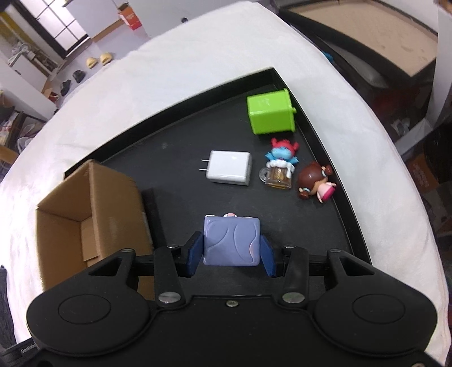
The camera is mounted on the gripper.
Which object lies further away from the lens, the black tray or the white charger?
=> the white charger
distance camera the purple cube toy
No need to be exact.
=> 0.13 metres
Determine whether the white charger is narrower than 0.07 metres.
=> yep
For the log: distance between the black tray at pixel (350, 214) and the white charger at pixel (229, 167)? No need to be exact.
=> 0.15 metres
